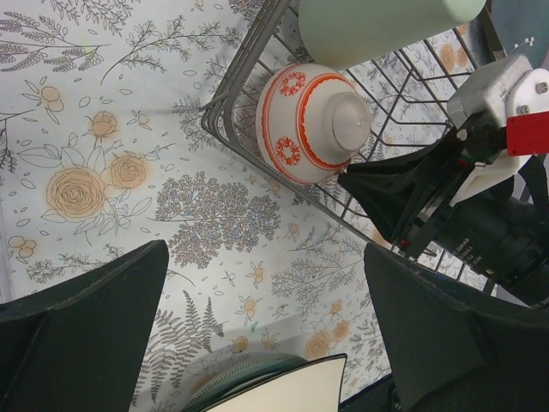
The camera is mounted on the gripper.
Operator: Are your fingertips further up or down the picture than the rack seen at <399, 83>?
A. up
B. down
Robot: B
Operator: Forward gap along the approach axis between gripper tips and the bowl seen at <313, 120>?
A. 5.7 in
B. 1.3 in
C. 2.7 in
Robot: A
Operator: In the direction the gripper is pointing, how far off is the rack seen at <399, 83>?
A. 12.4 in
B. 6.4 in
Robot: A
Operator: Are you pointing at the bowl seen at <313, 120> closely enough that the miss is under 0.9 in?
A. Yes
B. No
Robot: B
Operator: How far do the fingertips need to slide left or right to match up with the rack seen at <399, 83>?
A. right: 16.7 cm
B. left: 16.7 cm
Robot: A
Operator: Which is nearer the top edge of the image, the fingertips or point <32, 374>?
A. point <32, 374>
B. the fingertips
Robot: B
